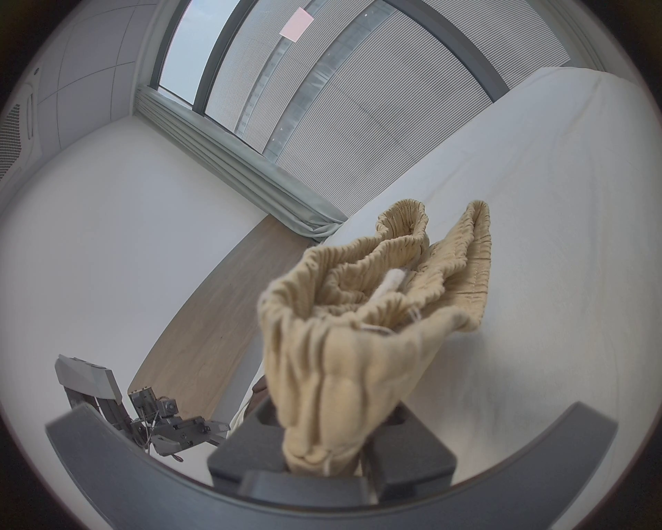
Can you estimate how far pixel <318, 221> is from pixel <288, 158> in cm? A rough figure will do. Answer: 50 cm
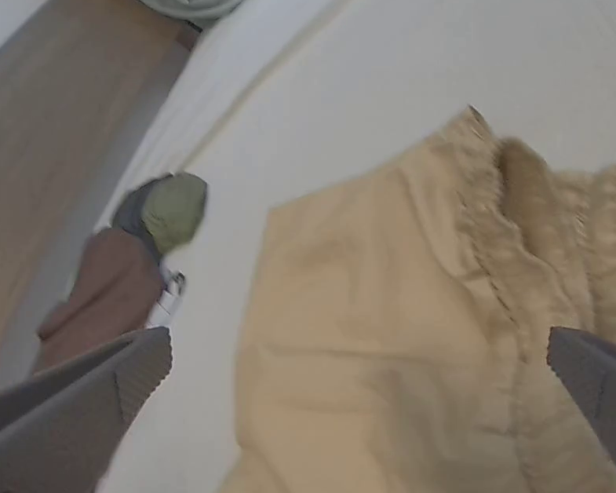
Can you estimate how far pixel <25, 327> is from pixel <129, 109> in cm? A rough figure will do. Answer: 64 cm
